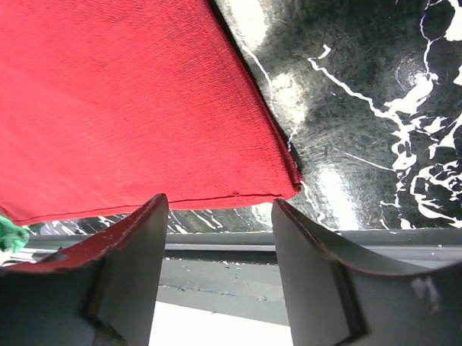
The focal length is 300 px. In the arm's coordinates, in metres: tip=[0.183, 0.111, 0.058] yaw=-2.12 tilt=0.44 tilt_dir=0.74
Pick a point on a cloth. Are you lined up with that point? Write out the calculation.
Cloth: pixel (116, 97)
Where the gripper would land: (250, 147)
Offset right in the picture ≈ -0.095 m
Offset up in the picture ≈ 0.014 m
Picture right, in the arm's axes = (cos(yaw), sin(yaw)) = (cos(-2.12), sin(-2.12)) = (-0.522, -0.853)
Picture up, in the arm's axes = (-sin(yaw), cos(yaw)) = (0.853, -0.522)
Move = offset right · picture right + offset up · picture up = -0.095 · (-0.522, -0.853) + 0.014 · (0.853, -0.522) = (0.062, 0.074) m
Target = tip + move = (0.183, 0.111) + (0.062, 0.074) = (0.245, 0.185) m
Distance to move = √(0.062² + 0.074²) = 0.097 m
Lined up (within 0.02 m)? 0.097 ≥ 0.02, so no
